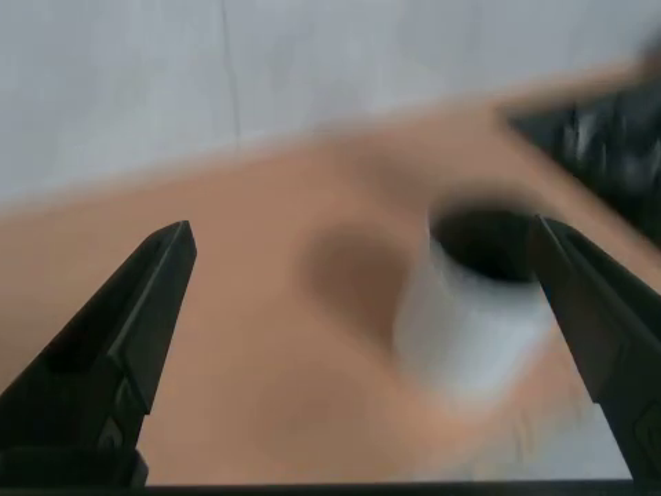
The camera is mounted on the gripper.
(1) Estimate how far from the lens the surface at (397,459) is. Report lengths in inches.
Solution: around 17.8in
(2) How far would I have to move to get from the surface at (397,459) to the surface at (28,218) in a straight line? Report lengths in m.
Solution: around 0.596m
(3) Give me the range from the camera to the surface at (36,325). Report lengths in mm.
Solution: around 530mm
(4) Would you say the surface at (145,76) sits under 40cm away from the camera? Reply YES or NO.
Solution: NO
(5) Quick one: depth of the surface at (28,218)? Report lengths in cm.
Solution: around 63.7cm
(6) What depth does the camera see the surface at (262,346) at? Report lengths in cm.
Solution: around 52.9cm
